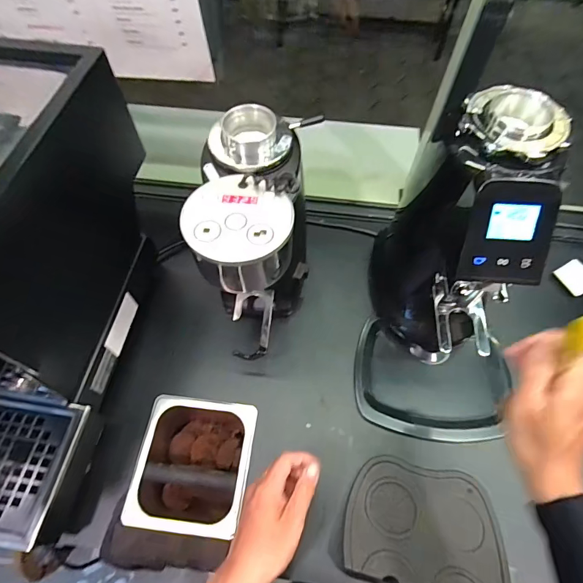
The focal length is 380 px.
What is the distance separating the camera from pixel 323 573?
1.613 ft

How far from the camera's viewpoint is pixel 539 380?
340 mm

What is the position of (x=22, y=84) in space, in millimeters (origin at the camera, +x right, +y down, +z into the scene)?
(-486, -374, 685)

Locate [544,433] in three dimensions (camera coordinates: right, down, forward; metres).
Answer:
(0.218, 0.123, 0.327)

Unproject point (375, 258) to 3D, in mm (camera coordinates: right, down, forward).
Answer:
(152, -60, 689)

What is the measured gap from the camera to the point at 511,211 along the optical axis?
400 mm

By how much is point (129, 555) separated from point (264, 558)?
0.242m

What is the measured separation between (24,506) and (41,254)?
30.2 centimetres

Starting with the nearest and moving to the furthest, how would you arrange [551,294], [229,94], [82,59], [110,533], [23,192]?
[23,192] → [82,59] → [110,533] → [551,294] → [229,94]

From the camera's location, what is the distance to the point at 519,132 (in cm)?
39.5

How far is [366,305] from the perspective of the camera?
68.4cm

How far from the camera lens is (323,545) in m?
0.508

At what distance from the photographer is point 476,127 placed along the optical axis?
1.310 ft

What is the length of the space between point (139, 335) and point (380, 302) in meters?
0.424

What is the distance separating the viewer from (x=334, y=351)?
25.30 inches

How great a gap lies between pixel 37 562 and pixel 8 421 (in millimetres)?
225

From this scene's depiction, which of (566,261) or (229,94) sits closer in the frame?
(566,261)

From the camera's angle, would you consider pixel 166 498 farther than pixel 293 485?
Yes

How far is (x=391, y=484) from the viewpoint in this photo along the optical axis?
0.530 meters

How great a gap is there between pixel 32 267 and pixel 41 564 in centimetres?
45.5

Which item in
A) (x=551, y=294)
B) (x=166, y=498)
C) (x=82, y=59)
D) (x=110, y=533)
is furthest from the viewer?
(x=551, y=294)

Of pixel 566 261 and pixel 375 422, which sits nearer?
pixel 375 422

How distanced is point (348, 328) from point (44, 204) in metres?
0.471
